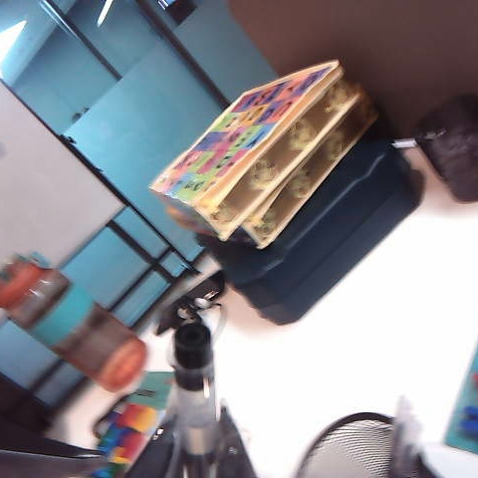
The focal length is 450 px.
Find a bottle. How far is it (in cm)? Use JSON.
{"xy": [37, 296], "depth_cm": 68.9}
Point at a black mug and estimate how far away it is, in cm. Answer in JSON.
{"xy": [455, 134], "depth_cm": 49.2}
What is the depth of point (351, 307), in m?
0.539
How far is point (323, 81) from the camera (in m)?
0.579
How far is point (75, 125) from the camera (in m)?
2.923
